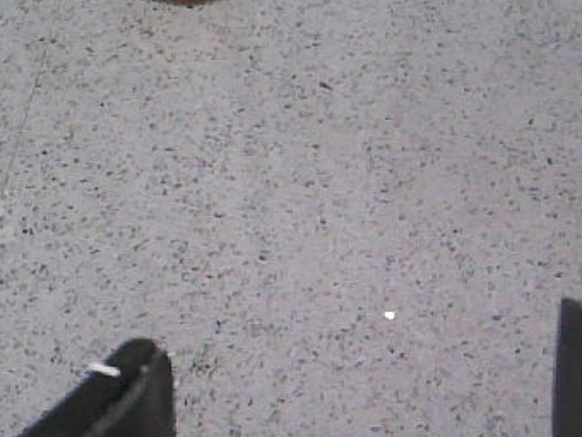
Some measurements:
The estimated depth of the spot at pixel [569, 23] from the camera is 37.8 cm.
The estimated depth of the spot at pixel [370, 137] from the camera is 34.6 cm.
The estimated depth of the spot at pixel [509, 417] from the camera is 28.0 cm.
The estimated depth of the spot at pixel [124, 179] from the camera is 33.9 cm.
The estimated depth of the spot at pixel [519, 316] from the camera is 30.0 cm.
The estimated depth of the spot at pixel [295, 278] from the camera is 31.1 cm.
